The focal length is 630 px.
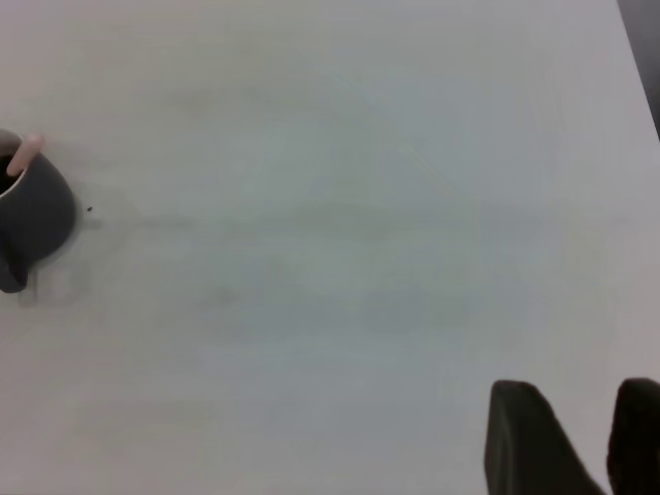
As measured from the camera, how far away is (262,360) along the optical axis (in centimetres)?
49.1

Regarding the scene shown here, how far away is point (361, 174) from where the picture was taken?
57.5 cm

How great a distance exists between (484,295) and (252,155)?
0.807ft

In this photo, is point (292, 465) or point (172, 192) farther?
point (172, 192)

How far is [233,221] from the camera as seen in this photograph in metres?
0.552

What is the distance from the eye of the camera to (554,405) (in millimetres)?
471

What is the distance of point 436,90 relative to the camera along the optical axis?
2.044 feet

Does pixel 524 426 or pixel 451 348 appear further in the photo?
pixel 451 348

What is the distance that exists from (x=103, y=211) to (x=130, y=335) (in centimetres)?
12.4

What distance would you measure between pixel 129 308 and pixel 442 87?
365mm

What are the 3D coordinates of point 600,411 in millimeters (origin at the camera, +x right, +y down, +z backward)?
(204, 118, -469)

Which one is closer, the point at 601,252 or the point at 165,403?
the point at 165,403

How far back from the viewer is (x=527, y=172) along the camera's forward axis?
0.574 m

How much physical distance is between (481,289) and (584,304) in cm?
8.2

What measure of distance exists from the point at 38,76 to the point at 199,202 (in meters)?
0.231

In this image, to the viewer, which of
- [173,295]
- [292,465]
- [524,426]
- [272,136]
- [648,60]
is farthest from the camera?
[648,60]

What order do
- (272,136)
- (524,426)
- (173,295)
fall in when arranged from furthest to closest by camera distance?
(272,136) > (173,295) > (524,426)

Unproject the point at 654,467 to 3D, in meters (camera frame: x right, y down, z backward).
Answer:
(0.059, 0.039, -0.114)

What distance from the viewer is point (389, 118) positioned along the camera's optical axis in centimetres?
60.7

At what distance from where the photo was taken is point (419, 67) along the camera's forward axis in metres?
0.638

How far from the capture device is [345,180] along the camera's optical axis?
572mm

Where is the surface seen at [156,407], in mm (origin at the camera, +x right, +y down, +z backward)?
(-126, 117, -474)

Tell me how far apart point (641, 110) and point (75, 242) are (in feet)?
1.765
